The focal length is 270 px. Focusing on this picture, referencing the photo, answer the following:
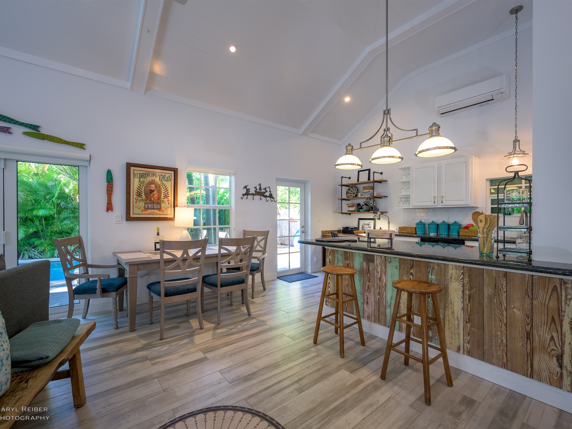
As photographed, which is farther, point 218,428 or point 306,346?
point 306,346

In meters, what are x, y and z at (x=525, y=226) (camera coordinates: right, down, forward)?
(1.71, 0.09, 1.96)

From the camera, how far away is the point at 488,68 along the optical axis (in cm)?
420

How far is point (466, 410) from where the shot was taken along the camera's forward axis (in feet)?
5.71

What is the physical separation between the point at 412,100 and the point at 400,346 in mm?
4417

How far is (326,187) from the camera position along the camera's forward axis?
6057mm

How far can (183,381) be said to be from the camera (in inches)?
79.2

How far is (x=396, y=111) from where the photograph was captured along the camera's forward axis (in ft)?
17.6

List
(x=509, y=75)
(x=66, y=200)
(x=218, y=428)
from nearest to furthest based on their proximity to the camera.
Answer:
(x=218, y=428) → (x=66, y=200) → (x=509, y=75)

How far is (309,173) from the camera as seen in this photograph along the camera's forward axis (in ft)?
18.8

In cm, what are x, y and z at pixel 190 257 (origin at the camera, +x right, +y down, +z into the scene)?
(-101, 46, 285)

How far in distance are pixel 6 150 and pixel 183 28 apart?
2.39 m

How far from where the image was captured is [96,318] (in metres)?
3.20

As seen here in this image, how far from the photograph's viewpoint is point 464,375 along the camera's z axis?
214 centimetres

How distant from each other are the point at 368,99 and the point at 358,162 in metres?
3.03

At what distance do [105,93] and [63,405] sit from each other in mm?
3424

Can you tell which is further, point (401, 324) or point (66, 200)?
point (66, 200)

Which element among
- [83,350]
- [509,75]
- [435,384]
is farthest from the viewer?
[509,75]

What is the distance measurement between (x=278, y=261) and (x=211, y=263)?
58.3 inches

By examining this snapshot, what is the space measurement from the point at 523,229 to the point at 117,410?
3.01m

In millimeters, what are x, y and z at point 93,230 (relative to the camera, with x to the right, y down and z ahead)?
(-2438, 198, 3397)

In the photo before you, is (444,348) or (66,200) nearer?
(444,348)

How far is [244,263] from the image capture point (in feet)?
10.9
